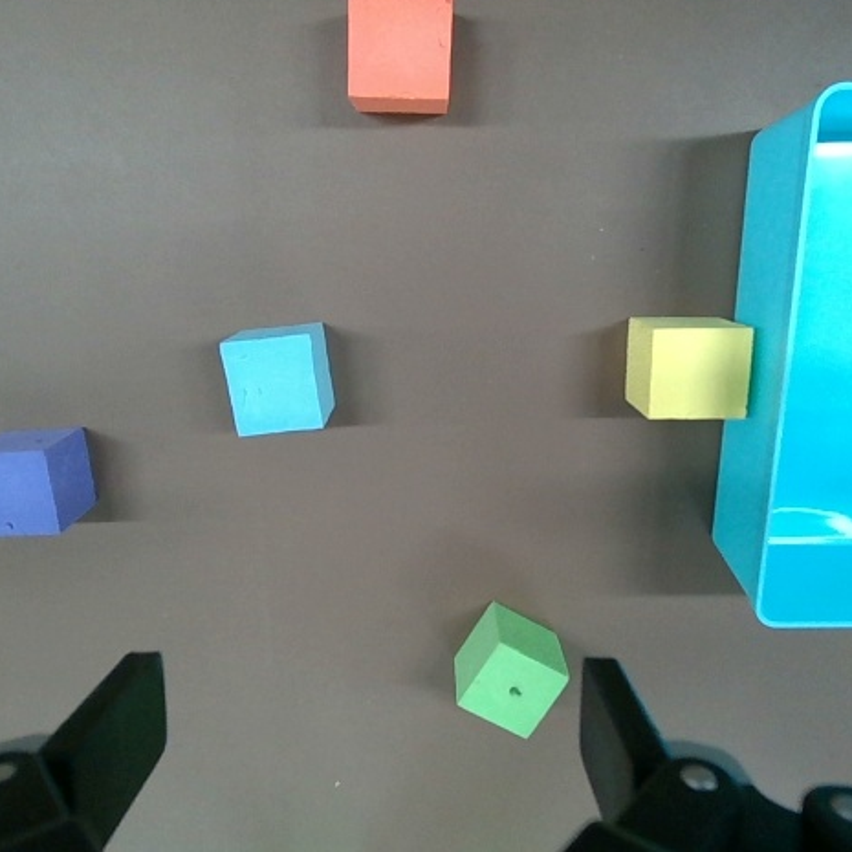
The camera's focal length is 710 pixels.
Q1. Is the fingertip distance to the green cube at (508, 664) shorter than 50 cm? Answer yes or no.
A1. yes

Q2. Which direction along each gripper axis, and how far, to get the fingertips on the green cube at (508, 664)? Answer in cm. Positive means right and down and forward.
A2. [7.3, 15.7, 32.5]

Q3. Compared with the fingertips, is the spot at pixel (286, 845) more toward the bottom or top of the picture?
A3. bottom

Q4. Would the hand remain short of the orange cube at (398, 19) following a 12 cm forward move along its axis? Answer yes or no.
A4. yes

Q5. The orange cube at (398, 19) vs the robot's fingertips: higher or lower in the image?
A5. higher

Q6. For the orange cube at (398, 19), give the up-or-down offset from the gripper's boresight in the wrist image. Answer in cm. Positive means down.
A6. -25.6

